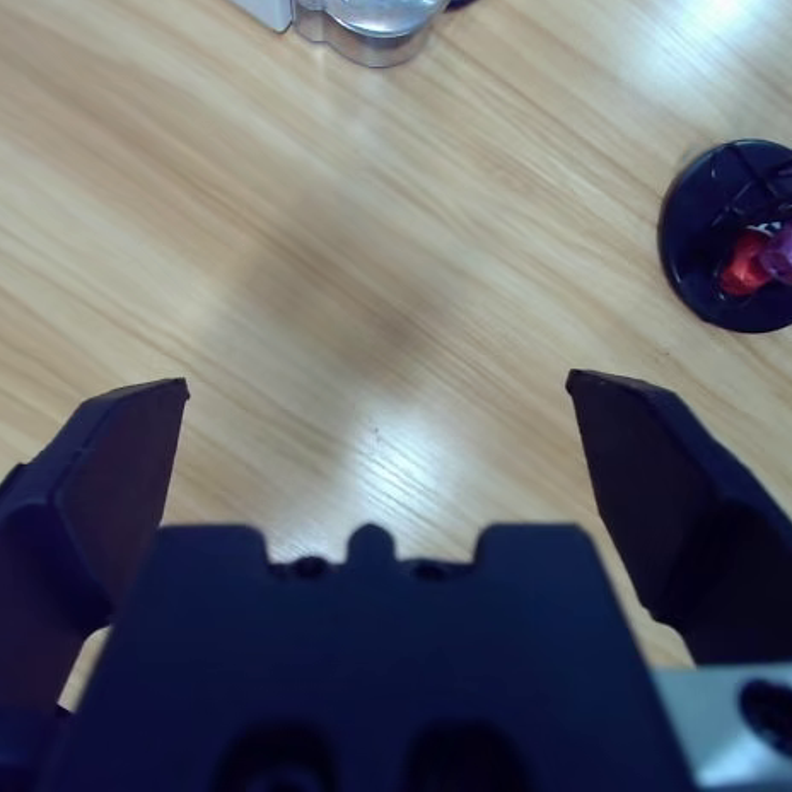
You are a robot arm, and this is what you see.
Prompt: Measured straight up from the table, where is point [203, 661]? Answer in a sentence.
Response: Relative to the table, the height of point [203, 661] is 24.5 centimeters.

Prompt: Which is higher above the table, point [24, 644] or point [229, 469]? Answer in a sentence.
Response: The one that's higher is point [24, 644].

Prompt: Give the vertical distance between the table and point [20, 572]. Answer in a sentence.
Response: Point [20, 572] is 22.1 centimeters above the table.

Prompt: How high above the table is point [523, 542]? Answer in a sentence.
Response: Relative to the table, the height of point [523, 542] is 23.6 centimeters.

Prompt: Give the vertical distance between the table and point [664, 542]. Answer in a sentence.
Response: Measured up from the table, point [664, 542] is at 21.0 centimeters.

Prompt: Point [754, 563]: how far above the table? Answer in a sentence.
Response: Relative to the table, the height of point [754, 563] is 22.5 centimeters.

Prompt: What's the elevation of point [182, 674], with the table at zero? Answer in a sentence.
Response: Relative to the table, the height of point [182, 674] is 24.6 centimeters.

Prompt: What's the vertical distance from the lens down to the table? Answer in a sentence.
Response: The lens's height over the table is 29.0 centimeters.

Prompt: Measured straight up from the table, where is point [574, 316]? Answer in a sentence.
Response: Measured up from the table, point [574, 316] is at 0.0 centimeters.

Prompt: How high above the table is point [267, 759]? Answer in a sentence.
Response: Relative to the table, the height of point [267, 759] is 24.8 centimeters.

